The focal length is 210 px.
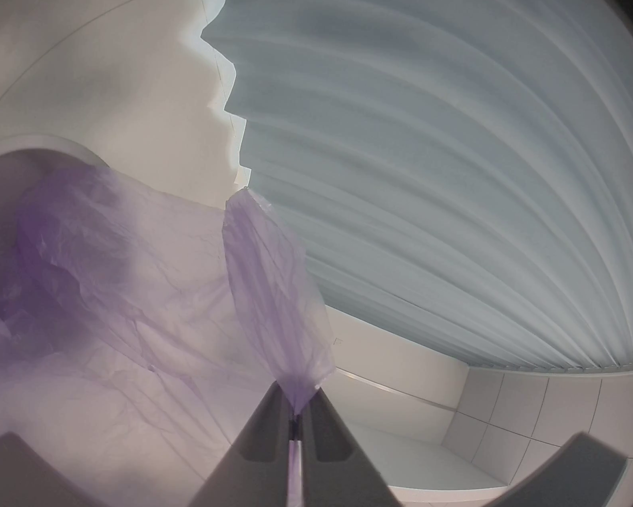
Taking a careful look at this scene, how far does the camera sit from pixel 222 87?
18.54 inches

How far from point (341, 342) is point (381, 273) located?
1436mm

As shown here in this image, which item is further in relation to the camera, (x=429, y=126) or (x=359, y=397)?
(x=359, y=397)

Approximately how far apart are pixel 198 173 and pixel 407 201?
654mm

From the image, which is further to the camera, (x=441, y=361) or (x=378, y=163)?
(x=441, y=361)

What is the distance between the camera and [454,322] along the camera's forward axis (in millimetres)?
1177

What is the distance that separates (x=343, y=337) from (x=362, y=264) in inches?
56.65

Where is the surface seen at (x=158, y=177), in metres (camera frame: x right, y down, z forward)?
(-0.379, -0.199, 0.408)

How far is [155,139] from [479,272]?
43.27 inches

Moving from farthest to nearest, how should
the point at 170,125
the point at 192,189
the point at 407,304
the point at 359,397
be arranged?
the point at 359,397 → the point at 407,304 → the point at 192,189 → the point at 170,125

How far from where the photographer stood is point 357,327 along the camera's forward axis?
225.6 cm

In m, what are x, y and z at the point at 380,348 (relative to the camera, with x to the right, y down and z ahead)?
(0.747, 1.058, 2.185)

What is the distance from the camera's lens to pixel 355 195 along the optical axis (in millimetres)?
666

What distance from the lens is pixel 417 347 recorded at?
2.180 m

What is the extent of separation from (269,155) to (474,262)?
818 mm

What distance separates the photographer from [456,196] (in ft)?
1.594

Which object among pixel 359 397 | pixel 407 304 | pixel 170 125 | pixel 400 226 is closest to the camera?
pixel 170 125

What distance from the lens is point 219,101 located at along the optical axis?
1.608ft

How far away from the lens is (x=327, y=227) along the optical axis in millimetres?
858

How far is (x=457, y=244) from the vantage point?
2.150 ft

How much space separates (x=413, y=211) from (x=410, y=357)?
2.149 metres

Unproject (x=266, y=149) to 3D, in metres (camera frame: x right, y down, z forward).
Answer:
(-0.161, -0.356, 0.652)
